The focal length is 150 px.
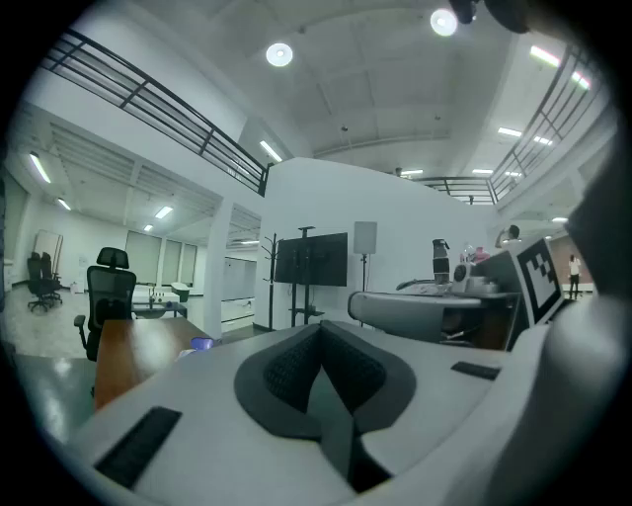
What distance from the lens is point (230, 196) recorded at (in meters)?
2.285

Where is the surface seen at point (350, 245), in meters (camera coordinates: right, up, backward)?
(0.489, 0.083, -2.193)

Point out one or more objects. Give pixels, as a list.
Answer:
- pack [200,344]

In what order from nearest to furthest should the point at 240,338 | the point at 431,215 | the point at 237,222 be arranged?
the point at 431,215 < the point at 240,338 < the point at 237,222

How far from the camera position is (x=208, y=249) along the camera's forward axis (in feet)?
6.880

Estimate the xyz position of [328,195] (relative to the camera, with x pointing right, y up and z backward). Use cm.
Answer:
(19.1, 97.4, -249.2)

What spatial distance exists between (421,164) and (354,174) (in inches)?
221.68

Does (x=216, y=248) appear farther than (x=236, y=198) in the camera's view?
No

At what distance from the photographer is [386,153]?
5221mm

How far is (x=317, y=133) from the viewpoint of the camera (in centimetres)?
478.5

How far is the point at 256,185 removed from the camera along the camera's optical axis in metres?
3.055

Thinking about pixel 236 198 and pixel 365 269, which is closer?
pixel 365 269

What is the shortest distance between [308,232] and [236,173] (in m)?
1.905

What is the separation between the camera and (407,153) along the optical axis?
498.8 centimetres

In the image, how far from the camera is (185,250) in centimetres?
518.7

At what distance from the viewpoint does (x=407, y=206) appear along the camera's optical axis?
6.600ft

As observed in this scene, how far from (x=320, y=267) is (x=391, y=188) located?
1680mm

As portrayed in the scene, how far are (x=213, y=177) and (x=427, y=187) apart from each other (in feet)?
11.068
